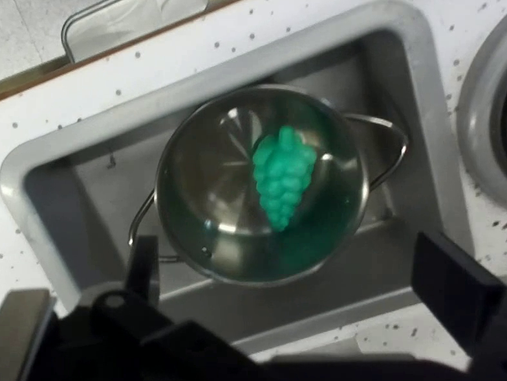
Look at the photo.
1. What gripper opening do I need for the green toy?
The green toy: about 1.4 inches.
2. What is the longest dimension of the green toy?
I'd guess 2.7 inches.
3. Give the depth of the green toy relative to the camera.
Roughly 11.3 inches from the viewpoint.
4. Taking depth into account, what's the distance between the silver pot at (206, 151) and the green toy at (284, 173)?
I get 2.0 inches.
